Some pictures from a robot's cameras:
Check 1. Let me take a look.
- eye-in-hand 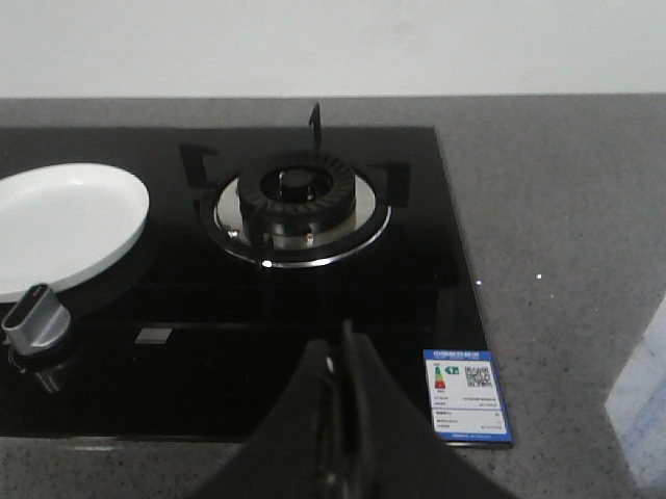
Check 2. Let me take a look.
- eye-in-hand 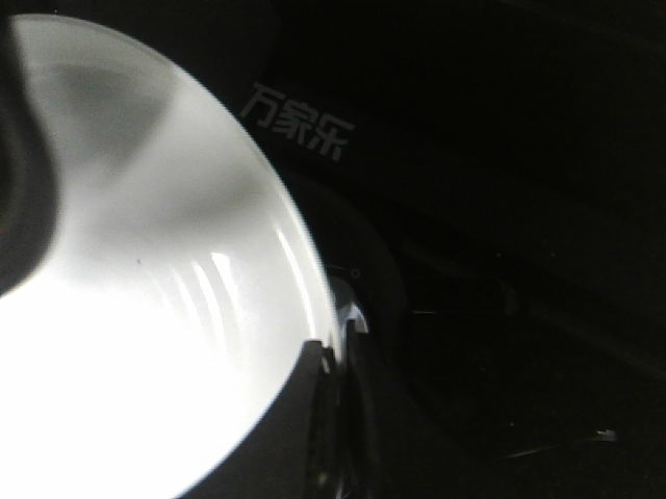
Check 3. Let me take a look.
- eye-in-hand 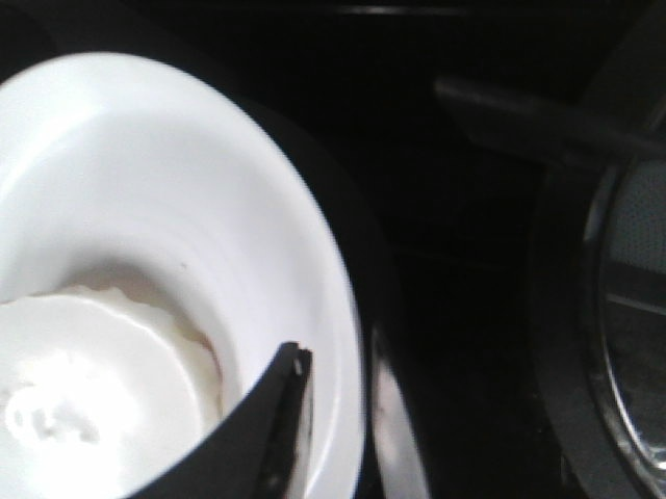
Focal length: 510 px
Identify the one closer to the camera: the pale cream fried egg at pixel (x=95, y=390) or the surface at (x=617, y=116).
The surface at (x=617, y=116).

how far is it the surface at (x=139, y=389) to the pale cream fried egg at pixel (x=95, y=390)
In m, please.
That's roughly 0.019 metres.

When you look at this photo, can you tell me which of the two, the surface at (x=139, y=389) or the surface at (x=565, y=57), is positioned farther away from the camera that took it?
The surface at (x=139, y=389) is further away.

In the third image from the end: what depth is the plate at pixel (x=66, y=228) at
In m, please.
Looks like 0.467 metres.

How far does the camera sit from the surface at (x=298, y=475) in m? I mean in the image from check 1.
0.065 metres or so.

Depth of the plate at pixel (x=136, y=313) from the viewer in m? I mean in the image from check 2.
0.148 metres or so.

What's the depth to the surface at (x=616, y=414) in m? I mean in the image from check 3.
Around 0.121 metres.

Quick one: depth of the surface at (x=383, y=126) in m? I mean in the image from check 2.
Close to 0.182 metres.

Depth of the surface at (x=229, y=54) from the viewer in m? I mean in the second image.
About 0.200 metres from the camera.

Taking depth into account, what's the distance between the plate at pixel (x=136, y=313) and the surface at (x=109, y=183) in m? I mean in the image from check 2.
~0.038 metres

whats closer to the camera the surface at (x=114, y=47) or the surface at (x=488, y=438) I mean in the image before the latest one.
The surface at (x=114, y=47) is closer to the camera.

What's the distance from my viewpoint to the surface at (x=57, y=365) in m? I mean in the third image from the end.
0.358 metres, roughly.

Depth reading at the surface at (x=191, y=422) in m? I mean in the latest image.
Maybe 0.166 metres.

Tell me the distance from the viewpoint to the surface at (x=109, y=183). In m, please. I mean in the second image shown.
I'd estimate 0.145 metres.

